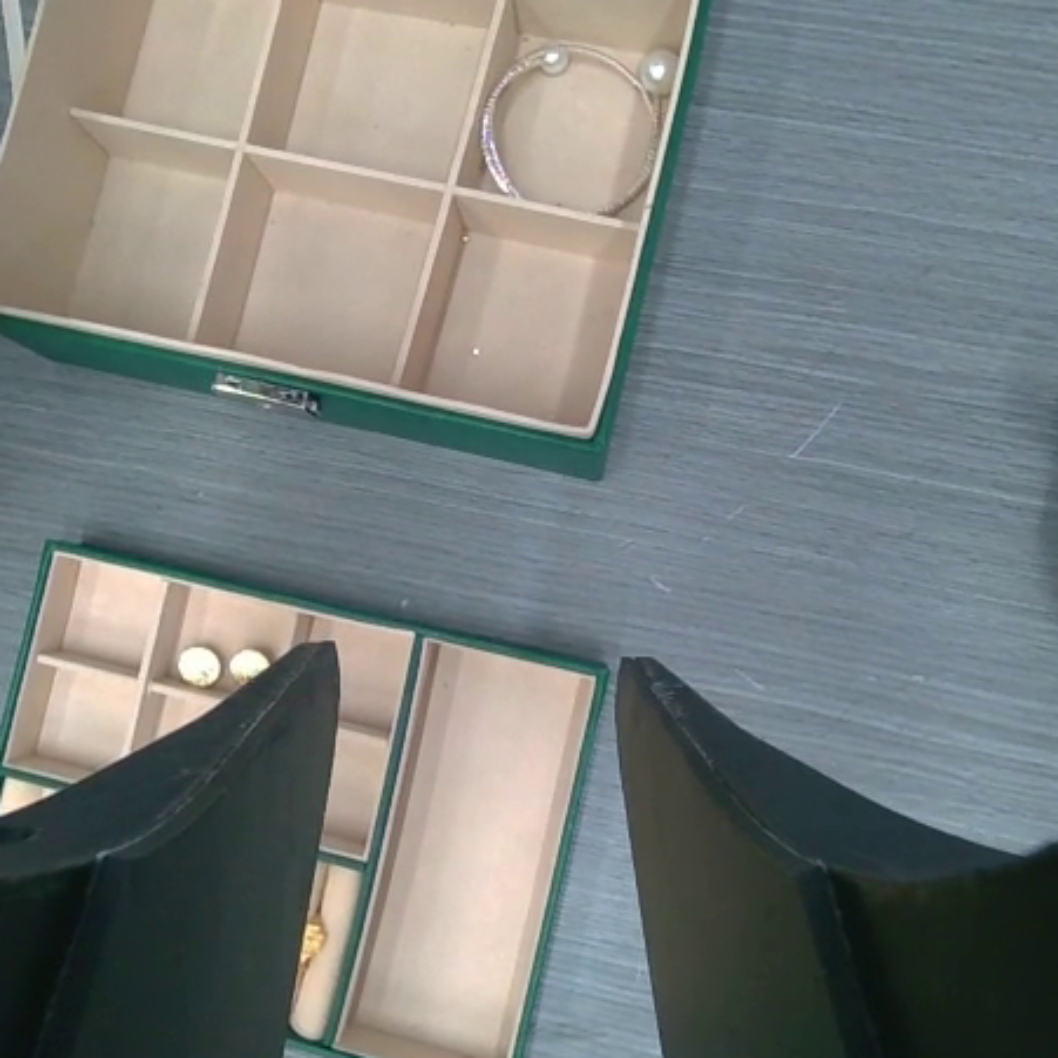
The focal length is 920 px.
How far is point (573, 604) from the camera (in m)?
0.34
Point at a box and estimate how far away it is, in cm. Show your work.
Position in the image: (247, 205)
Opposite edges: (18, 100), (654, 242)
Size in the image = √((654 − 18)² + (242 − 100)²) = 652 px
True size ≈ 22.7 cm
Distance from the camera = focal length × true size / size in the image = 920 × 22.7 / 652 = 32.0 cm
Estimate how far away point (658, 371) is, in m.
0.35
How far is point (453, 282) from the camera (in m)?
0.35
